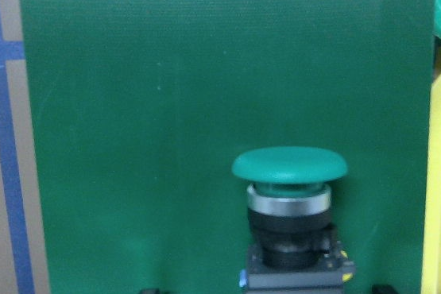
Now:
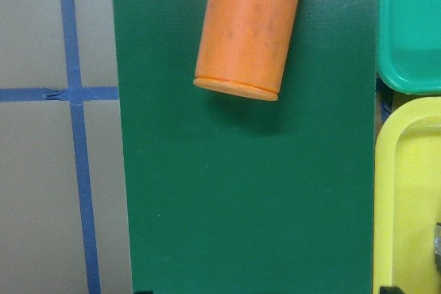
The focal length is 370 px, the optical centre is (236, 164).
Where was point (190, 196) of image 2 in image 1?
[140, 194]
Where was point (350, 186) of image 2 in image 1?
[391, 177]
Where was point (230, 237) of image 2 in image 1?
[204, 257]
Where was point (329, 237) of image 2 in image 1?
[357, 257]
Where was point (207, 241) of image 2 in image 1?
[168, 264]
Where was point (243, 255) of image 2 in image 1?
[224, 284]
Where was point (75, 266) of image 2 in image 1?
[4, 288]
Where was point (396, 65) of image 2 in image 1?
out of view
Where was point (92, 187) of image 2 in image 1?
[22, 180]
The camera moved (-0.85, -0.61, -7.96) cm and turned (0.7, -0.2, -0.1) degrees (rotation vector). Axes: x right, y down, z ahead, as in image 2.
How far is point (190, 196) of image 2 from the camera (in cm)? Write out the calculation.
In image 1: (140, 194)
Lens distortion: small
Corrected for the turn = (140, 194) rotated by (-0.7, 0.2, 0.1) degrees = (141, 198)
Shift in x = 141 − 190 = -49 px
Pixels from centre = 141 − 236 = -95 px
Depth = (focal length × move right − pixels from centre × move ahead) / shift = (370 × (-0.85) − (-95) × (-7.96)) / (-49) = (-314.5 − 756.2) / (-49) = -1070.7 / (-49) = 21.9 cm
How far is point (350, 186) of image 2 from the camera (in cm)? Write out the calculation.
In image 1: (391, 177)
Lens distortion: small
Corrected for the turn = (391, 177) rotated by (-0.7, 0.2, 0.1) degrees = (393, 182)
Shift in x = 393 − 350 = 43 px
Pixels from centre = 393 − 236 = 157 px
Depth = (focal length × move right − pixels from centre × move ahead) / shift = (370 × (-0.85) − 157 × (-7.96)) / 43 = (-314.5 − (-1249.72)) / 43 = 935.22 / 43 = 21.7 cm
